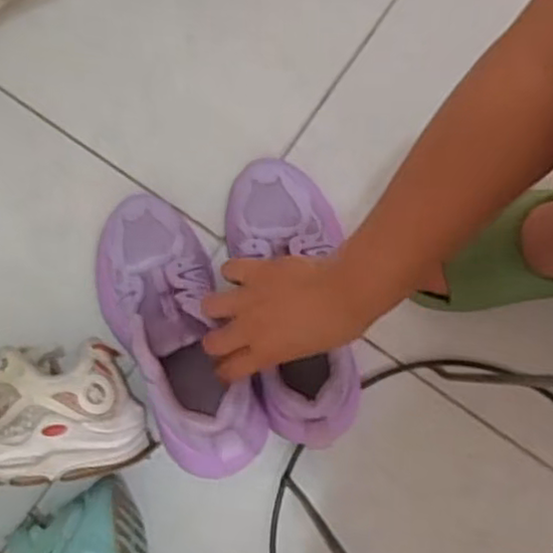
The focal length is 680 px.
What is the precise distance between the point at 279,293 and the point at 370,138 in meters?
0.247

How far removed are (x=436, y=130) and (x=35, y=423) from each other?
37.4 cm

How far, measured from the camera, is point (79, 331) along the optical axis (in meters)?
0.636

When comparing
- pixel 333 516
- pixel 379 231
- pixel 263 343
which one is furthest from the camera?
pixel 333 516

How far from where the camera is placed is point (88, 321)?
63.5 centimetres

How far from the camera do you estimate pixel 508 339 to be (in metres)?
0.644

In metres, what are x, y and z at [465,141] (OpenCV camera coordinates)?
(0.100, -0.073, 0.375)

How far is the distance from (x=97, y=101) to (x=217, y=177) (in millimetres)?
141

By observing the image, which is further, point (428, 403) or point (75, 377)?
point (428, 403)

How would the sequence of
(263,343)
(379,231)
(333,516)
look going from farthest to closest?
(333,516)
(263,343)
(379,231)

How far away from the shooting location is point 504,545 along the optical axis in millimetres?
636

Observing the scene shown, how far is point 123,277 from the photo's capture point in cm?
58.4

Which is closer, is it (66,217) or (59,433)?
(59,433)

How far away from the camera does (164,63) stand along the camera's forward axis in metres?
0.665

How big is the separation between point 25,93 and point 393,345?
0.429 m

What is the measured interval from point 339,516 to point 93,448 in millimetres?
230

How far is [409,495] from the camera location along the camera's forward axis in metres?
0.634

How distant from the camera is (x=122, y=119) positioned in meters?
0.653

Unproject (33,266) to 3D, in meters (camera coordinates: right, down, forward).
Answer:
(-0.236, -0.009, 0.646)

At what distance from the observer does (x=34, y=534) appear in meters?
0.534

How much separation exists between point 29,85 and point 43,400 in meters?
0.314

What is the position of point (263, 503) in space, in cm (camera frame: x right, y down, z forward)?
(-1.3, 20.7, 63.6)

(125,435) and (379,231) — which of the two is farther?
(125,435)
